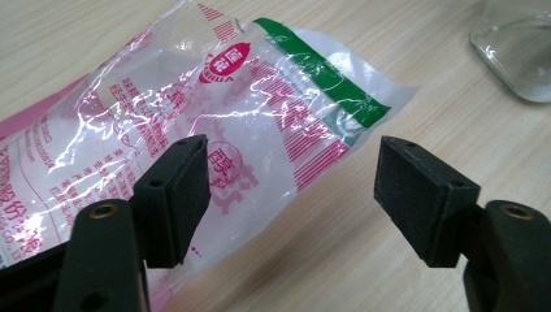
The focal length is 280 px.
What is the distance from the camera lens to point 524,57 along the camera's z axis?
190 mm

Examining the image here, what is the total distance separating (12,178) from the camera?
126 mm

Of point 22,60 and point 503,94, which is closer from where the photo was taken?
point 503,94

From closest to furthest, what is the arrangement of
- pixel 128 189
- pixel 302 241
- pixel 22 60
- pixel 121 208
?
pixel 121 208
pixel 128 189
pixel 302 241
pixel 22 60

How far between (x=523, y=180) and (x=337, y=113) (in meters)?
0.12

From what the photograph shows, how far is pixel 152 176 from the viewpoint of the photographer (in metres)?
0.07

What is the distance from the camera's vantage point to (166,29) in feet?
0.46

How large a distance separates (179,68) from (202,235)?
0.271 feet

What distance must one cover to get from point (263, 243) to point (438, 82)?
15.4 centimetres

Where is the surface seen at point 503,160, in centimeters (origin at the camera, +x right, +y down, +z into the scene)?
(13.1, 0.2, 16.1)

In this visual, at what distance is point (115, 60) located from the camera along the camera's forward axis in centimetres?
13.8

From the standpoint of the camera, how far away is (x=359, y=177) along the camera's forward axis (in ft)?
0.53

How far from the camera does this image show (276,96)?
0.13 m

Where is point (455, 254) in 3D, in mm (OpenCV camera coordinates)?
(50, 27, 77)

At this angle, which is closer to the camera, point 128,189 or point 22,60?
point 128,189

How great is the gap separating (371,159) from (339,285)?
7.2 cm

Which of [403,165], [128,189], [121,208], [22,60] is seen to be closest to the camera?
[121,208]

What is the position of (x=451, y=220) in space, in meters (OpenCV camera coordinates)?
(0.046, 0.017, 0.074)

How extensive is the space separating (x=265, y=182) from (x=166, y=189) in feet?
0.18

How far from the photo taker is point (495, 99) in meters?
0.18

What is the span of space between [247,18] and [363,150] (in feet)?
0.46

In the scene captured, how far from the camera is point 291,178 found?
11.9 cm

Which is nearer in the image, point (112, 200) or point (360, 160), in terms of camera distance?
point (112, 200)
